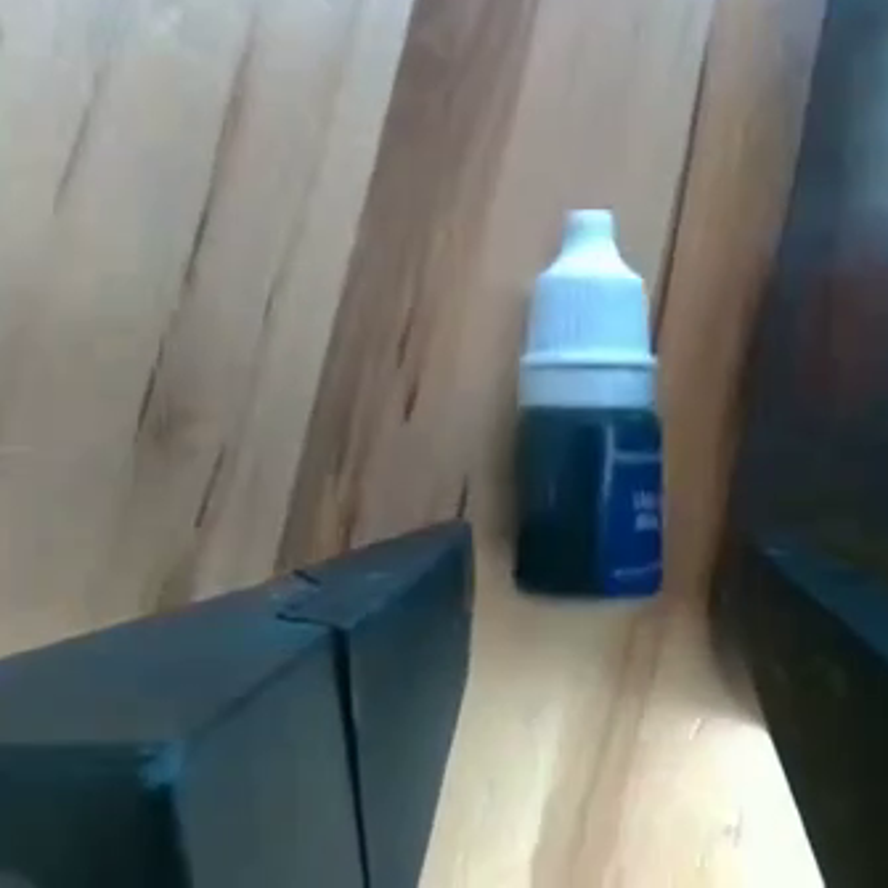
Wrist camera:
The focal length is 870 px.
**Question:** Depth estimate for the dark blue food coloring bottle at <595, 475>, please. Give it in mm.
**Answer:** Approximately 106 millimetres.

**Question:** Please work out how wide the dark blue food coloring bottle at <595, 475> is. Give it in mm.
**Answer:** About 18 millimetres across.

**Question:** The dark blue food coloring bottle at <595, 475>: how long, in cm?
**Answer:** 5.0 centimetres end to end.

